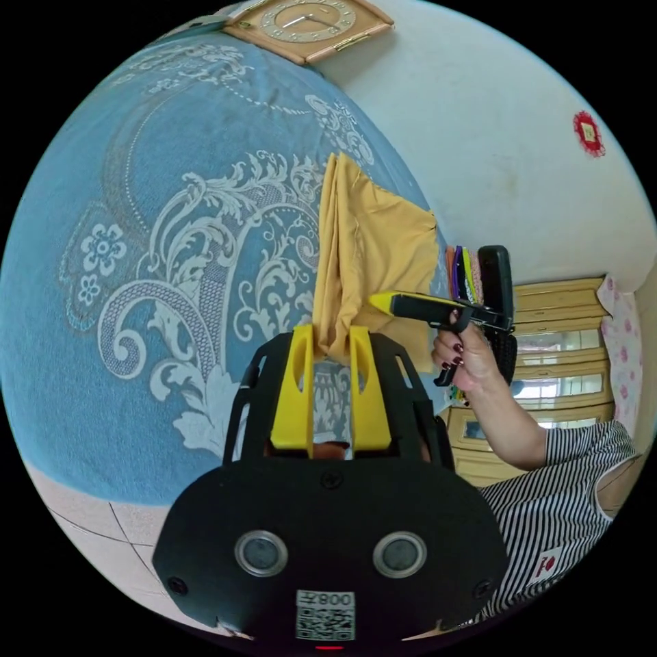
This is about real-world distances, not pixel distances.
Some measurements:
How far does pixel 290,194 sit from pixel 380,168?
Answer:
382 millimetres.
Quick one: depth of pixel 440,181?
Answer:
614 millimetres.
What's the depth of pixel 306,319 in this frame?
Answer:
193 millimetres.
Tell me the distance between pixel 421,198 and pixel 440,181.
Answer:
148 millimetres.
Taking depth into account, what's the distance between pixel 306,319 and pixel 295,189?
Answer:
158 millimetres.
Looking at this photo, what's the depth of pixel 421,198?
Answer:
655 millimetres.
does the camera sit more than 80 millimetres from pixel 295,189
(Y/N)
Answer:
Y.
